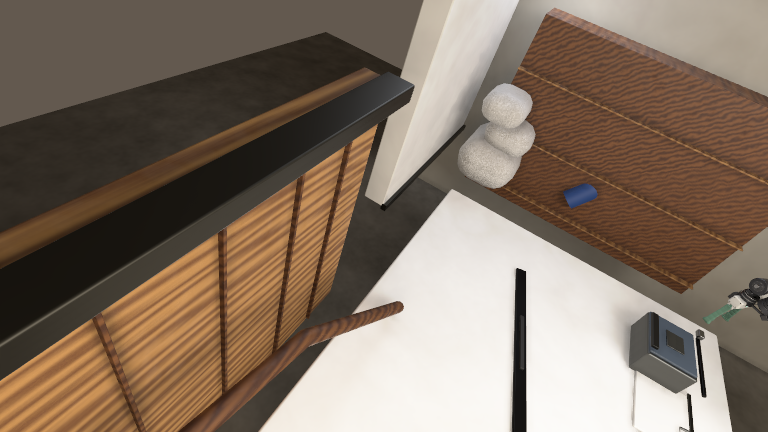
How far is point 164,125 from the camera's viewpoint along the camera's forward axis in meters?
3.394

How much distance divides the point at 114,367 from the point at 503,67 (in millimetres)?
2918

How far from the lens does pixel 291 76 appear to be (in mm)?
4587

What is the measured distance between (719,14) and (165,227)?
9.734 ft

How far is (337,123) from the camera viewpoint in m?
0.929

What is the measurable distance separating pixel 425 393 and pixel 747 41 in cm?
258.8

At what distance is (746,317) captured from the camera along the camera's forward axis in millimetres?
2992

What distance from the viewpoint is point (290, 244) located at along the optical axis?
1181mm

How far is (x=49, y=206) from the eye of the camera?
2.540 metres

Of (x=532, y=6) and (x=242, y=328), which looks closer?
(x=242, y=328)

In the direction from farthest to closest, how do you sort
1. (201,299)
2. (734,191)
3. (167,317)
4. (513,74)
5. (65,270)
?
(513,74) > (734,191) > (201,299) > (167,317) > (65,270)

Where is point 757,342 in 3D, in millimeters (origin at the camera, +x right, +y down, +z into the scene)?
(2823, 956, 3045)

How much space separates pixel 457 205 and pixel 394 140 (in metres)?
0.713

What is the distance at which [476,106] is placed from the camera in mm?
3178

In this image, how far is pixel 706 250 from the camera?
2.337m

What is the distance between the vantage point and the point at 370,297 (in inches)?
69.85

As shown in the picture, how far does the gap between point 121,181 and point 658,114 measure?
241.7 centimetres

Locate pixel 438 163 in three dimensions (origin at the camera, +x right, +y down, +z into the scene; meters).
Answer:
(0.489, -0.471, 3.611)

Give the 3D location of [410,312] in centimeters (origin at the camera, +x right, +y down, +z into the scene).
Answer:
(11.7, 42.4, 177.2)

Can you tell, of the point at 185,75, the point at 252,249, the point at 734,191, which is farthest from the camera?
the point at 185,75

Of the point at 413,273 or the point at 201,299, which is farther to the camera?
the point at 413,273

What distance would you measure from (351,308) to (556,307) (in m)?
1.215

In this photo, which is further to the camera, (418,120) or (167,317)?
(418,120)
